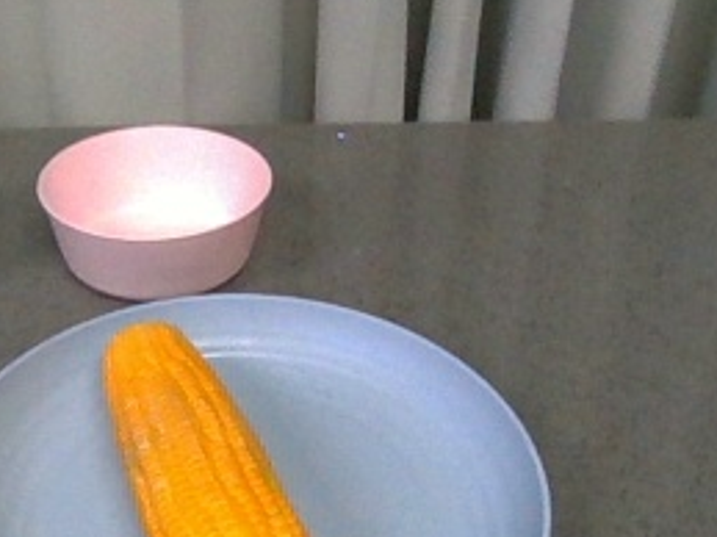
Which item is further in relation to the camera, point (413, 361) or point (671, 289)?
point (671, 289)

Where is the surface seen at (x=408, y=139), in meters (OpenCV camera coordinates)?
(0.030, -0.082, 0.723)

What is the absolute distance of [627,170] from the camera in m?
0.701

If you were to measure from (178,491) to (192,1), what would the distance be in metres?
0.393

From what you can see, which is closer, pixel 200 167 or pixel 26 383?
pixel 26 383

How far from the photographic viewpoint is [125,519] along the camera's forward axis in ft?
1.337

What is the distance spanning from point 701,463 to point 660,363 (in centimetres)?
6.9

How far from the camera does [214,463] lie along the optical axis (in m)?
0.376

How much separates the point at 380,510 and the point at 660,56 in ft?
1.446

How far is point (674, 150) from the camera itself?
732 millimetres

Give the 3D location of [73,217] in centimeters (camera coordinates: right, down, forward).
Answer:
(-14.9, -2.7, 56.5)

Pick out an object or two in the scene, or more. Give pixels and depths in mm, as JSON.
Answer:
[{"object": "corn", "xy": [206, 483], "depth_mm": 365}]

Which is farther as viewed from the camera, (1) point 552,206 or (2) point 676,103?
(2) point 676,103

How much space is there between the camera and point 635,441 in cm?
48.1

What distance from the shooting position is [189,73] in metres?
0.700

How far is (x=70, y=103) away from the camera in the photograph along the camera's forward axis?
0.713 m

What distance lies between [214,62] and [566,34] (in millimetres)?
222

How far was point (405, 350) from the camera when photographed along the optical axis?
478 millimetres
